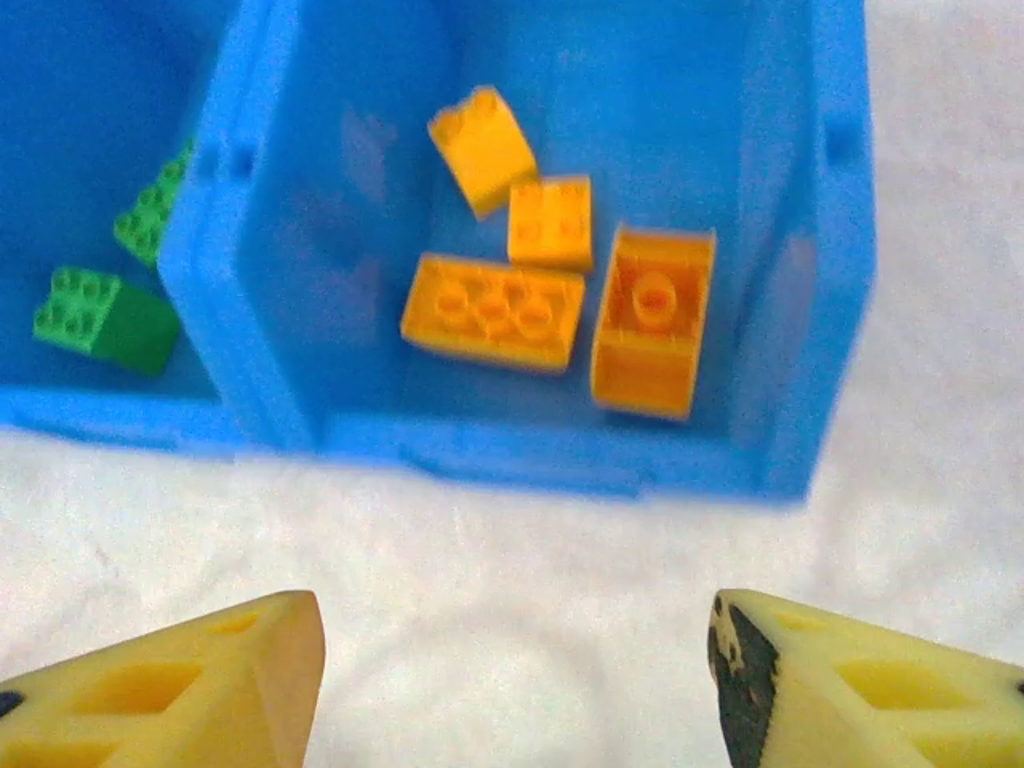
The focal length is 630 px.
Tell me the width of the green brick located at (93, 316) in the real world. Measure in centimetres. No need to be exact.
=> 3
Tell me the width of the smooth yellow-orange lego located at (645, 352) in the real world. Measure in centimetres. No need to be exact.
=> 3
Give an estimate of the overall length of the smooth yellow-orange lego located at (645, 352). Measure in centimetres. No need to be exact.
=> 6
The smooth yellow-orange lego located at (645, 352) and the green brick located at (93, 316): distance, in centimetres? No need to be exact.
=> 22
